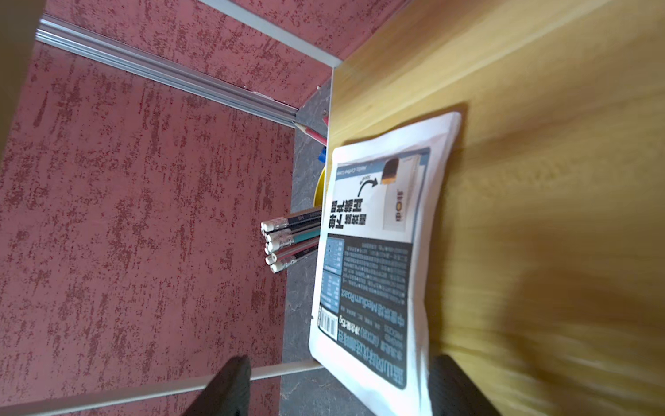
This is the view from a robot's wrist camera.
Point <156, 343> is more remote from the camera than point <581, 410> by forty-five centimetres.
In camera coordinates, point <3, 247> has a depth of forty-five centimetres.
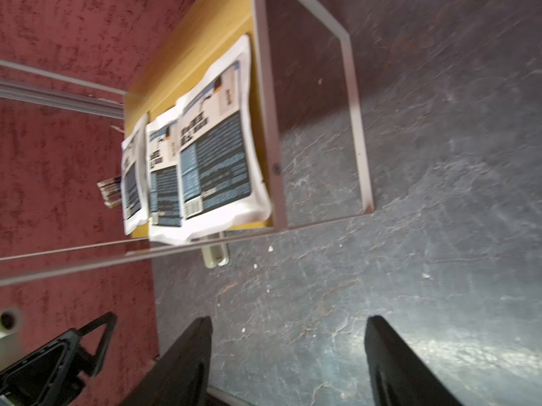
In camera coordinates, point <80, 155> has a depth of seventy-five centimetres.
